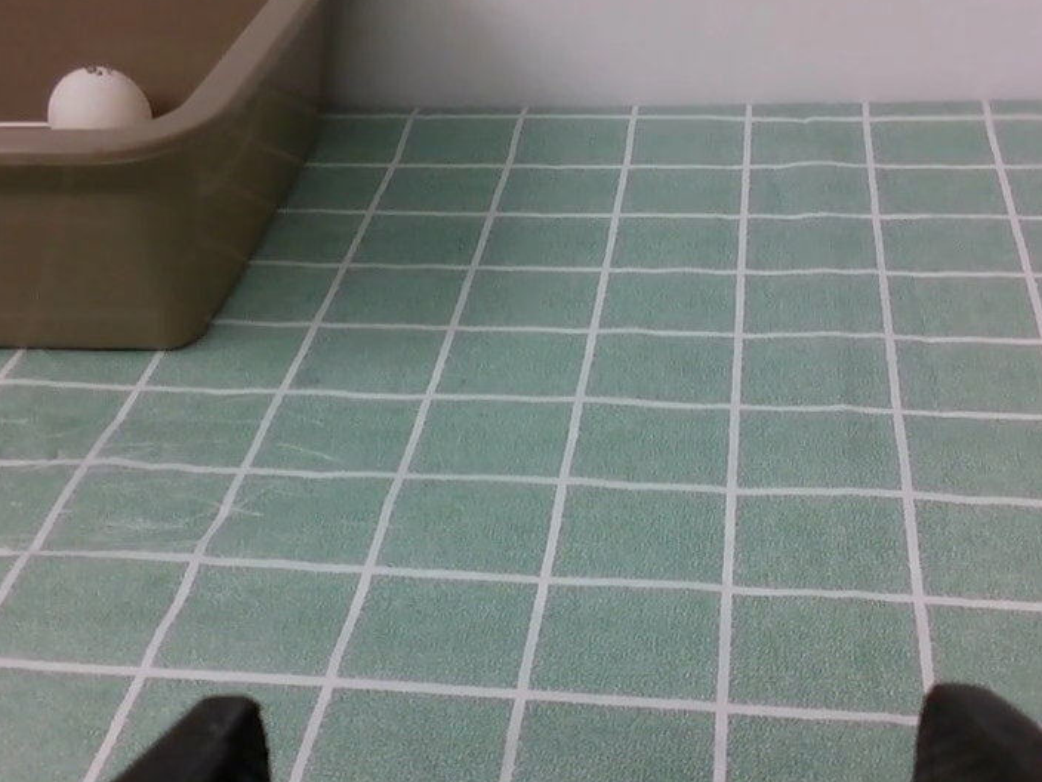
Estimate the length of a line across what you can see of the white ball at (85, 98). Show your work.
Physical size ≈ 3.7 cm
Endpoints: (49, 100), (144, 95)
Size in the image = sqrt((144 - 49)^2 + (100 - 95)^2) = 95 px
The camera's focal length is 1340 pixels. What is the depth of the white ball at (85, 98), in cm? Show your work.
Depth = focal length * physical size / size in the image = 1340 * 3.7 / 95 = 52.2 cm
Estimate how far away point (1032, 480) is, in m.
0.374
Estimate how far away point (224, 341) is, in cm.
45.6
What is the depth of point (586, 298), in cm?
46.4
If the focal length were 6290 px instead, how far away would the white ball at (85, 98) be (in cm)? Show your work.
Depth = focal length * physical size / size in the image = 6290 * 3.7 / 95 = 245.0 cm
